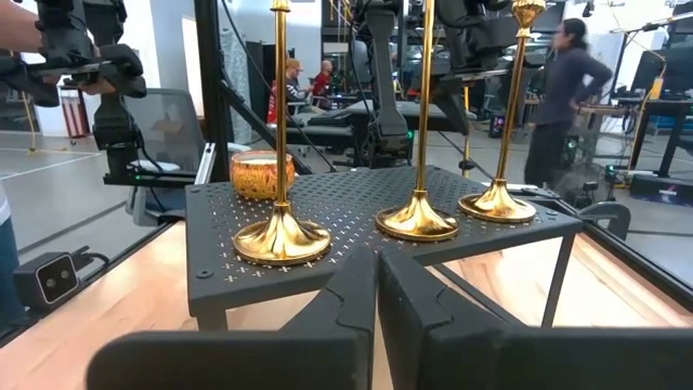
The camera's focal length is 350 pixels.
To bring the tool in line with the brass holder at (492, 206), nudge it right.
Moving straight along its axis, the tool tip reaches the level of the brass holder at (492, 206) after 19.3 centimetres.
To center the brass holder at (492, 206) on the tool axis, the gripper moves 12.1 centimetres to the right and 6.0 centimetres down.
